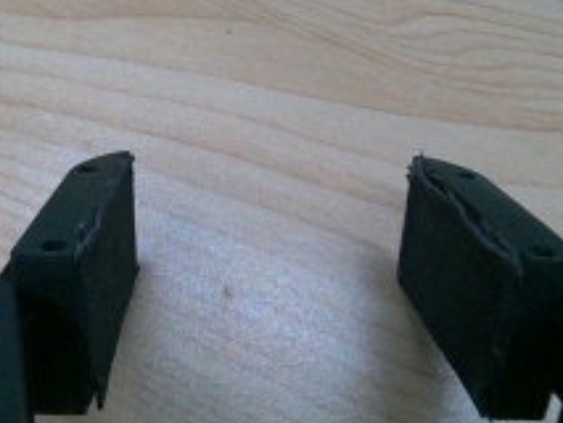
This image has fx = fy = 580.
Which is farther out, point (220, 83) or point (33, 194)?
Point (220, 83)
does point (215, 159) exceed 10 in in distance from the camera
No
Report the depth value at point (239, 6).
About 5.9 in
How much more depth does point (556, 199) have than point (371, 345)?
About 0.9 in
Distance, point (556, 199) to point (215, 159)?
About 2.8 in
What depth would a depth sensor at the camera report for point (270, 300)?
About 4.2 in
